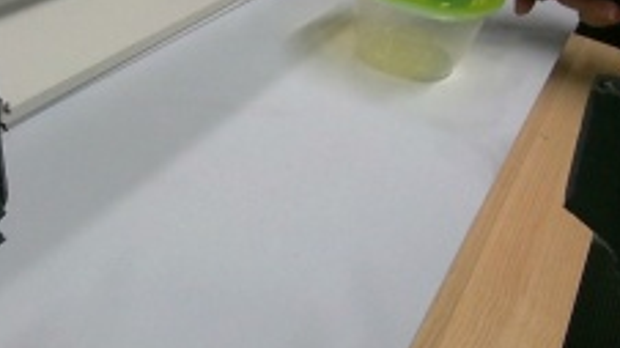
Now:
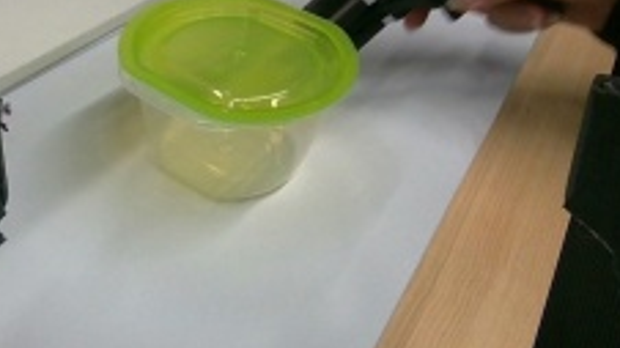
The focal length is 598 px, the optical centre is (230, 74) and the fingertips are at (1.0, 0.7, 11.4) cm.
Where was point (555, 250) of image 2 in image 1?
[582, 255]
